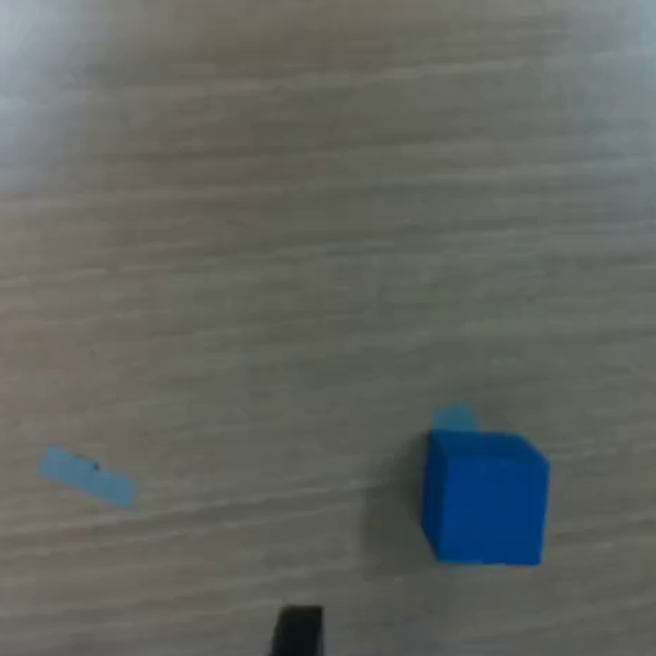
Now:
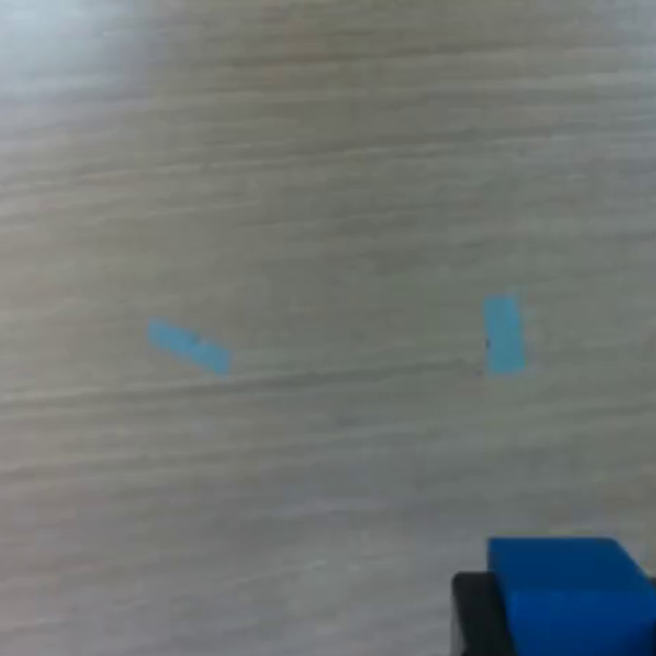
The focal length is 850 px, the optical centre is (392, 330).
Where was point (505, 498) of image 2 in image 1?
[470, 642]
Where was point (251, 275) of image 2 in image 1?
[169, 391]
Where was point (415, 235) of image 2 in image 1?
[356, 340]
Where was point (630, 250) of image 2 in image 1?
[595, 352]
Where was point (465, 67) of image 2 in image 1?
[406, 158]
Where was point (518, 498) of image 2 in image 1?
[485, 642]
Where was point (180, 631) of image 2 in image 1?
out of view
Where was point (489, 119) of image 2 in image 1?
[434, 212]
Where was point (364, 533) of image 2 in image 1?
out of view
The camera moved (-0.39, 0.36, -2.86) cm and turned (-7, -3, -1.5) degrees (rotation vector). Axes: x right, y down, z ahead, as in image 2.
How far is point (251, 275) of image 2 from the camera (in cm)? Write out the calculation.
In image 1: (169, 391)
Lens distortion: small
With the camera's turn undone = (169, 391) rotated by (7, 3, 1.5) degrees = (216, 282)
Disparity in x = 216 − 251 = -35 px
Pixels from centre = 216 − 392 = -176 px
Depth = (focal length × move right − pixels from centre × move ahead) / disparity = (850 × (-0.39) − (-176) × (-2.86)) / (-35) = (-331.5 − 503.36) / (-35) = -834.86 / (-35) = 23.9 cm
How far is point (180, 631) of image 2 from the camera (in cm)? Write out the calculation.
In image 1: out of view, so can't triangulate
Depth ≈ 26.9 cm
